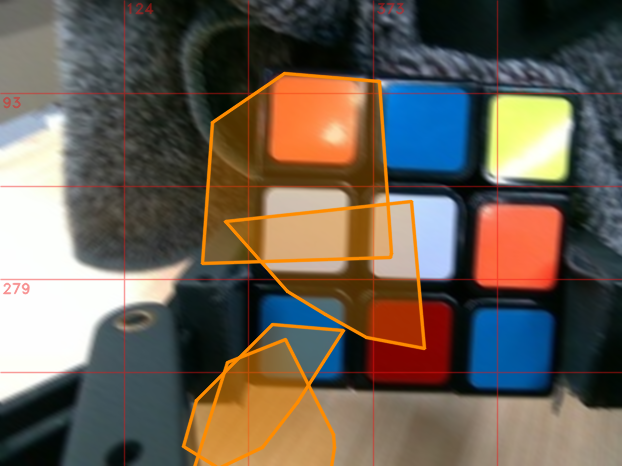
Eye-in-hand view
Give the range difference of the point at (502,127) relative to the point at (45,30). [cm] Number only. -139.7
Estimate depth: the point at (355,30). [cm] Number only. 10.6
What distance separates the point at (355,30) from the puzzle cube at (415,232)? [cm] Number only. 5.8
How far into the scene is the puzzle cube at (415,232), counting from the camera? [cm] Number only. 8.0
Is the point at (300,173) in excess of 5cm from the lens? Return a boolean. true
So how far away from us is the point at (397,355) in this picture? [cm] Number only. 8.2
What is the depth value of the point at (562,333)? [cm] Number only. 7.8
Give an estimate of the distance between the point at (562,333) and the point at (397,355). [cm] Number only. 3.3
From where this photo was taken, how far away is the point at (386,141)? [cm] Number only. 7.9
